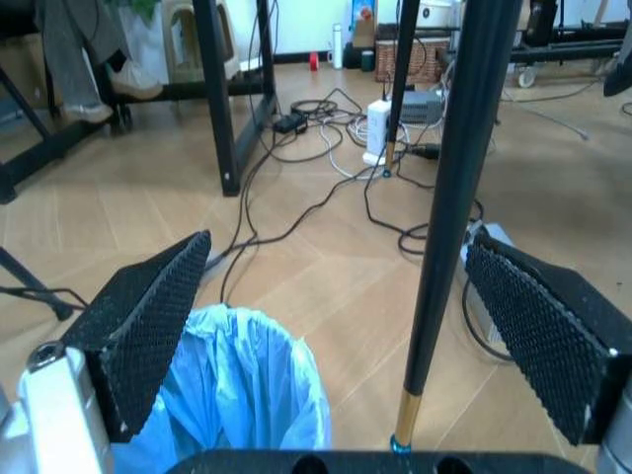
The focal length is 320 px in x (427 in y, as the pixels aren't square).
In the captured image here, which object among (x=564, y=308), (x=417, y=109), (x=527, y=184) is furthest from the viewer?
(x=417, y=109)

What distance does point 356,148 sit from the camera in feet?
4.21

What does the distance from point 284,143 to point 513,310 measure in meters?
1.32

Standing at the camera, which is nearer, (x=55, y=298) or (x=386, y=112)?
(x=55, y=298)

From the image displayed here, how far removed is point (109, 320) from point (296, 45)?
265.6 centimetres

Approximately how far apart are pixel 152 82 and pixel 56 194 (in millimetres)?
553

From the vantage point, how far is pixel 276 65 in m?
2.54

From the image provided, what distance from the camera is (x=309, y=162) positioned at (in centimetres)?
122.2

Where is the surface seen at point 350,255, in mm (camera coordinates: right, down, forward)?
(91, 31, 819)

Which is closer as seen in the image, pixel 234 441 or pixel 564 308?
pixel 564 308

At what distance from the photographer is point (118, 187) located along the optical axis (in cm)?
119.4

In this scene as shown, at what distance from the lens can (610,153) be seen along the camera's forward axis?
1112mm

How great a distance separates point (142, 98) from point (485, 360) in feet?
5.21

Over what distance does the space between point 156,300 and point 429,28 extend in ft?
6.85

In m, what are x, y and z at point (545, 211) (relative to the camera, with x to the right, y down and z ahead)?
(0.651, -0.058, 0.894)

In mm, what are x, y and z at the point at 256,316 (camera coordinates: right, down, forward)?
(-61, 61, 336)

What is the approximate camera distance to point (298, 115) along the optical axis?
60.94 inches

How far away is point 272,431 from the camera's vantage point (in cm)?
35.0

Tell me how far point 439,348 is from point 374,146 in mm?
674

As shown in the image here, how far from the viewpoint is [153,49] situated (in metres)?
2.12

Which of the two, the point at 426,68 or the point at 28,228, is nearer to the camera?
the point at 28,228

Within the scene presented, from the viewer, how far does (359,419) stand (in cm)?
52.6

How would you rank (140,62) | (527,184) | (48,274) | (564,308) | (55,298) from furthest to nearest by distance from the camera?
(140,62), (527,184), (48,274), (55,298), (564,308)
